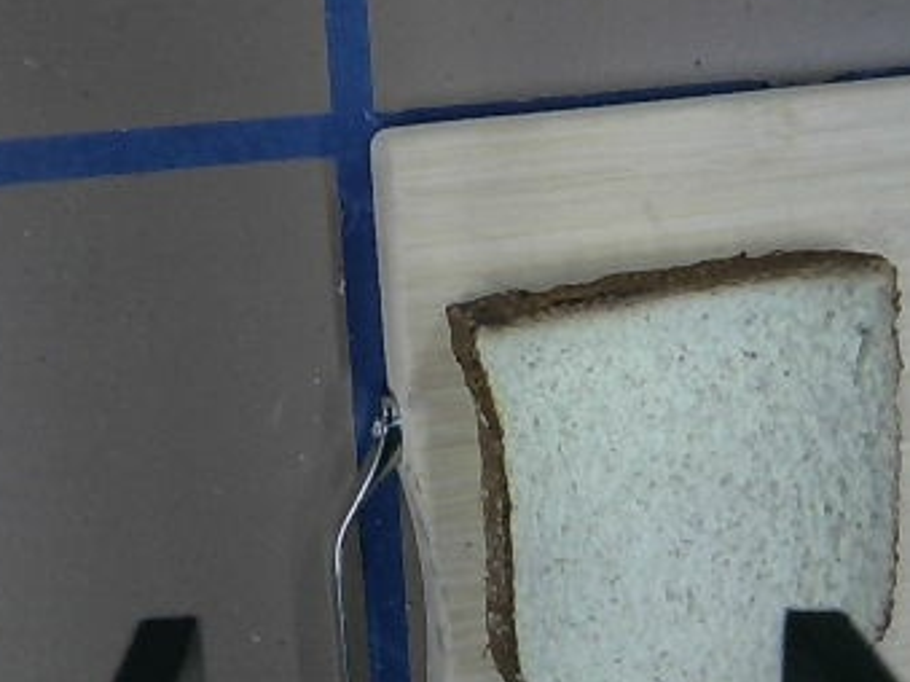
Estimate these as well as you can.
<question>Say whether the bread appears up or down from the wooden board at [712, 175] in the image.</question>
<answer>down</answer>
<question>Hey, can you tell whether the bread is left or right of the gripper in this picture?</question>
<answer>right</answer>
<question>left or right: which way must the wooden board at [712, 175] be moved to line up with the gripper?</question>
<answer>left</answer>
